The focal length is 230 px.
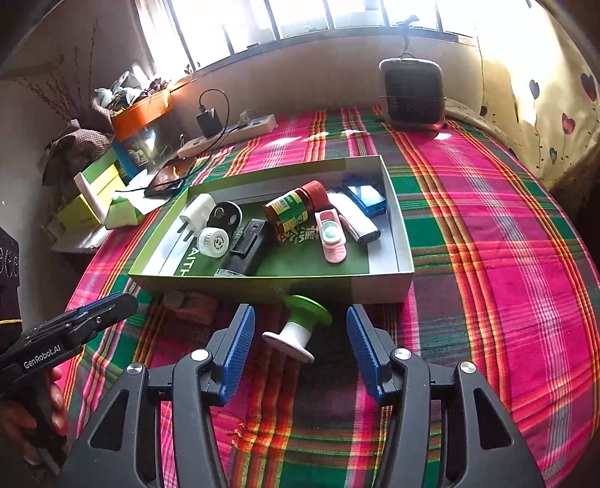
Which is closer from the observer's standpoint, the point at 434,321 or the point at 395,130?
the point at 434,321

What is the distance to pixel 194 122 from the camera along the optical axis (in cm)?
60.6

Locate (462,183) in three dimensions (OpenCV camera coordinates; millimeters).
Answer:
(193, -80, 213)

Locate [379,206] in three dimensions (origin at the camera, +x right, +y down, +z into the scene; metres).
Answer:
(0.072, -0.041, 0.196)

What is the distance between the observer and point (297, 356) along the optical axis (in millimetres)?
119

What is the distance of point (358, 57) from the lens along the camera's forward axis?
0.398m

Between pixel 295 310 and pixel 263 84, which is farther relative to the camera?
pixel 263 84

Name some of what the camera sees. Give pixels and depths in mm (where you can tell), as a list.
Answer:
- white plug adapter [196, 212]: 230 mm
- pink-and-green plaid cloth [506, 233]
- blue rectangular case [365, 195]: 204 mm
- black rectangular block [249, 247]: 183 mm
- shallow green cardboard box lid [382, 288]: 134 mm
- pink toy phone [329, 234]: 171 mm

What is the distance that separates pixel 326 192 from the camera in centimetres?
21.5

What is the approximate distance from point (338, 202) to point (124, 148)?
694 mm

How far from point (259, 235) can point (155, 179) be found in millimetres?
334

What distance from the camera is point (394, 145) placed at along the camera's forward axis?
302 millimetres

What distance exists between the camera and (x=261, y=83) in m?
0.498

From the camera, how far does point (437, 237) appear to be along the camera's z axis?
6.83 inches

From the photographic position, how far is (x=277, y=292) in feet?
0.496

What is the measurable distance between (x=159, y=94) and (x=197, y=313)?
0.691 metres

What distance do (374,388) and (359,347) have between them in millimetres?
25
